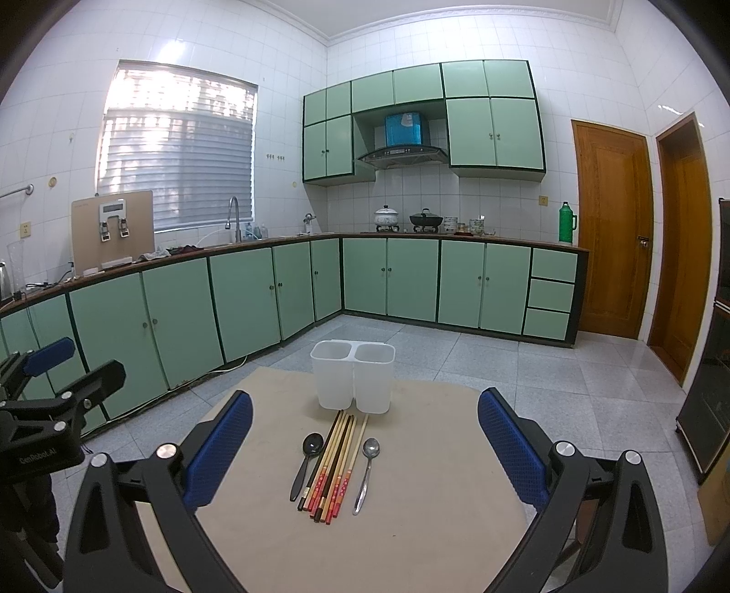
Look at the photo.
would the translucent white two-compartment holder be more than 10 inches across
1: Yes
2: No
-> 2: No
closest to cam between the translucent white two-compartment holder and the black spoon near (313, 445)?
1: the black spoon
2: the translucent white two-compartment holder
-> 1: the black spoon
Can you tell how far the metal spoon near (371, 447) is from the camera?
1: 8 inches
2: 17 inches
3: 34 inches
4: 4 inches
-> 2: 17 inches
